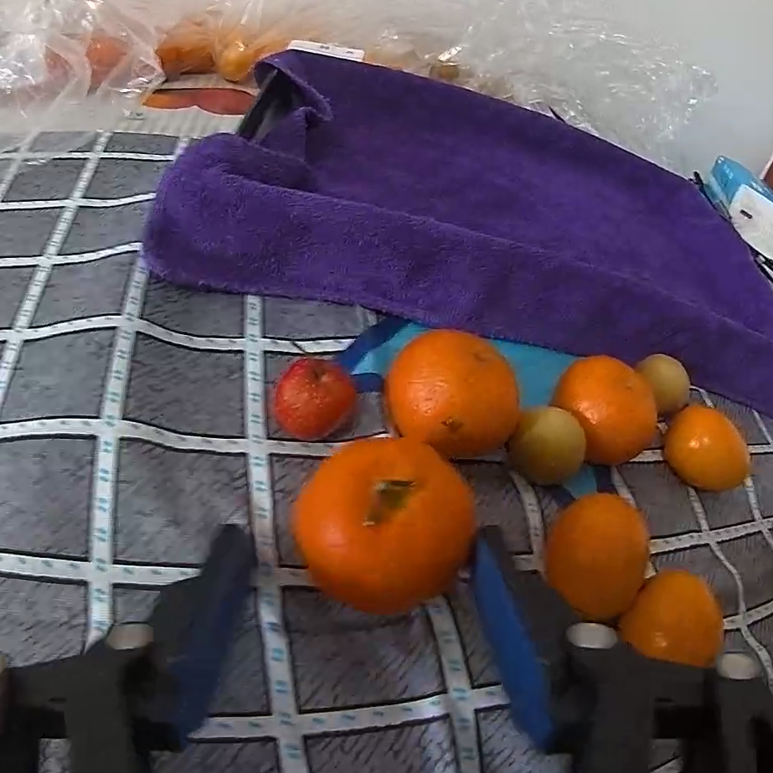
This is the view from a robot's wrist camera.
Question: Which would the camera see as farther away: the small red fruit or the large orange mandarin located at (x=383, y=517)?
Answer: small red fruit

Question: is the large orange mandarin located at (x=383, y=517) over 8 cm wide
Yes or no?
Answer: No.

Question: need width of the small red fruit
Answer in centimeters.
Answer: 2.3

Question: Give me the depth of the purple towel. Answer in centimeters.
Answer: 24.2

